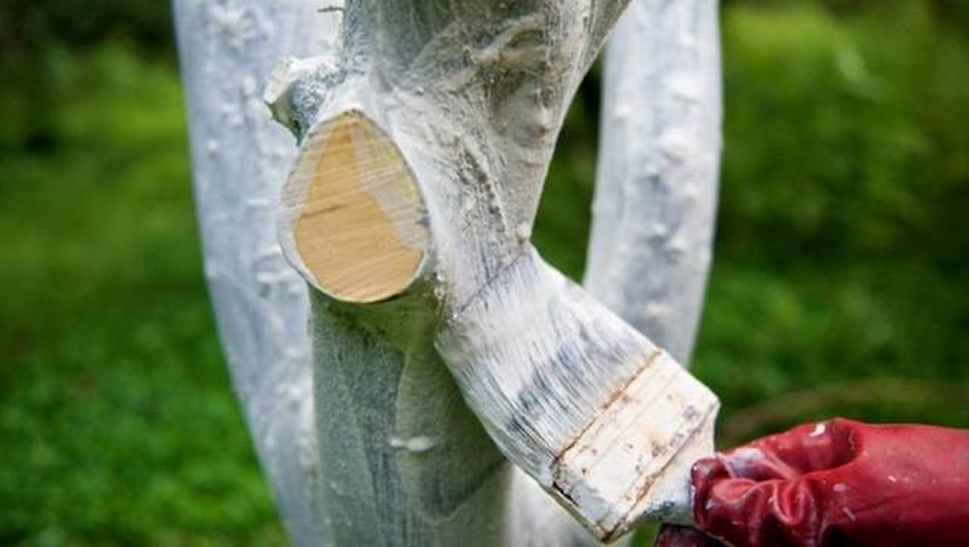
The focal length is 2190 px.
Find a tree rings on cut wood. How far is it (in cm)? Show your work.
Position in the image: (355, 212)
Opposite edges: (338, 115), (370, 302)
Size in the image = √((370 - 338)² + (302 - 115)²) = 190 px
Actual size ≈ 9.0 cm
Distance = focal length × actual size / size in the image = 2190 × 9.0 / 190 = 103.7 cm
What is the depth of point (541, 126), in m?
1.098
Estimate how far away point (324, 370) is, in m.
1.143
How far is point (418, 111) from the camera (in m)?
1.053
